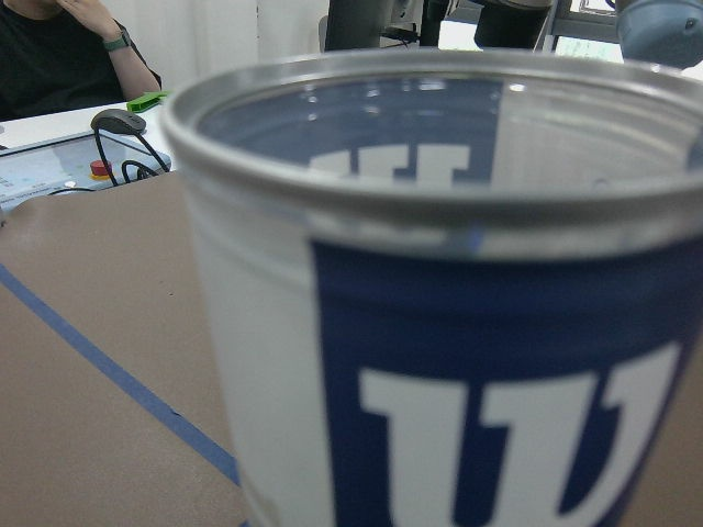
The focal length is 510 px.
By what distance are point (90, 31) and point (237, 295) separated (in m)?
1.534

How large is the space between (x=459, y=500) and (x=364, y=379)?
0.042 metres

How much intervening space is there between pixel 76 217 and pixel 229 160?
0.445 m

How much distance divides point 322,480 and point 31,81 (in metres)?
1.524

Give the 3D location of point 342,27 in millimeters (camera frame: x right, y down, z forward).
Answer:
(-17, -423, 907)

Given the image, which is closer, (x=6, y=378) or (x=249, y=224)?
(x=249, y=224)

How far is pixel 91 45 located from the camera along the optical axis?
53.64 inches

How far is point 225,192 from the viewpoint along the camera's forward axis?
0.108 m

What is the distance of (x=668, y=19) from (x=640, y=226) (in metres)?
0.529

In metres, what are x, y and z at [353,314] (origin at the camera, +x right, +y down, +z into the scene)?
(0.000, 0.010, 0.103)

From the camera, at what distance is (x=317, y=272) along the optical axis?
103 millimetres

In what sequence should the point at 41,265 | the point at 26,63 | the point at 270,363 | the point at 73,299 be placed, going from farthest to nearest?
1. the point at 26,63
2. the point at 41,265
3. the point at 73,299
4. the point at 270,363

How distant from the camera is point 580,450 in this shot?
13.6cm

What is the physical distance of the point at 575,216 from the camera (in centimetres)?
9.8

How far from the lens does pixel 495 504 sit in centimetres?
12.6

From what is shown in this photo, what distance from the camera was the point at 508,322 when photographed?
4.04 inches

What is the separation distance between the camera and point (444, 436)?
111mm

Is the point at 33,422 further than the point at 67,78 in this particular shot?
No

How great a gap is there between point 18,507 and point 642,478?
302mm

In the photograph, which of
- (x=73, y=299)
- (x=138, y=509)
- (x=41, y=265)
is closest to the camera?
(x=138, y=509)

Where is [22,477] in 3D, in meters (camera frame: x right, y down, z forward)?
(-0.161, 0.104, 0.249)

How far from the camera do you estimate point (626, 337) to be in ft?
0.391

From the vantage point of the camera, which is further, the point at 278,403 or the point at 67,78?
the point at 67,78
